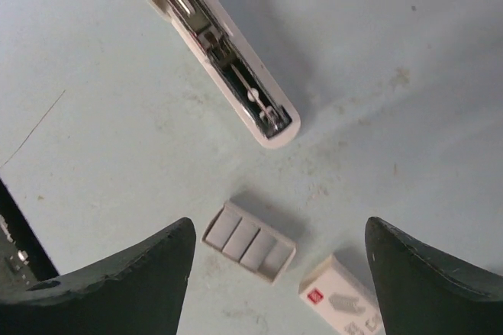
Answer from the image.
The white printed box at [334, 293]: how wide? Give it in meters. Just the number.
0.032
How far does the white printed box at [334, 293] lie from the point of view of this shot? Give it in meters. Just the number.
0.207
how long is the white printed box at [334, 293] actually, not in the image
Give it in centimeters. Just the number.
5.6
